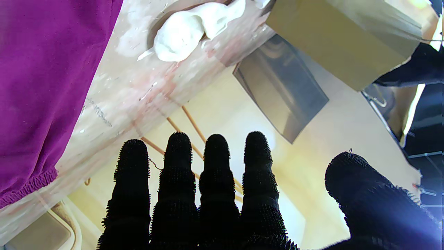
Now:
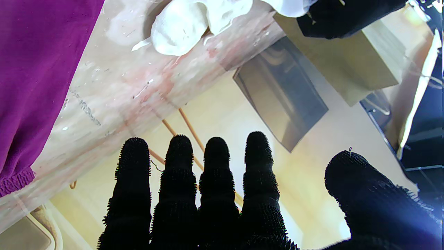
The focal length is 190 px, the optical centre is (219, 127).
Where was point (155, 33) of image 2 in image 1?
[157, 44]
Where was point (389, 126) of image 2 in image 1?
[392, 113]
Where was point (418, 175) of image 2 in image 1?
[423, 161]
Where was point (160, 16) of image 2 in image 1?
[161, 30]
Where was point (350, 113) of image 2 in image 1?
[351, 102]
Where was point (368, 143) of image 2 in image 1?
[369, 131]
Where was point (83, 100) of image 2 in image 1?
[97, 106]
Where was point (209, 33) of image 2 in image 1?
[206, 38]
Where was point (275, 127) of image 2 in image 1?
[276, 119]
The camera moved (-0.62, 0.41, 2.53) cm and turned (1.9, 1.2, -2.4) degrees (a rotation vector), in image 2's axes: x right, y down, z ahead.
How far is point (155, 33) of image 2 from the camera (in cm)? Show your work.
Match in image 1: (157, 44)
Lens distortion: small
Corrected for the turn = (157, 44) rotated by (-1.9, -1.2, 2.4) degrees = (157, 48)
Shift in y = 48 - 33 = 15 px
Pixels from centre = 48 - 127 = -79 px
Depth = (focal length × move down - pixels from centre × move ahead) / shift = (190 × 0.41 - (-79) × 2.53) / 15 = (77.9 - (-199.87)) / 15 = 277.77 / 15 = 18.5 cm
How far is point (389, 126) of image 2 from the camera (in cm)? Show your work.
Match in image 1: (392, 113)
Lens distortion: small
Corrected for the turn = (392, 113) rotated by (-1.9, -1.2, 2.4) degrees = (385, 127)
Shift in x = 385 - 389 = -4 px, too small to triangulate
Estimated depth ≈ 140.1 cm
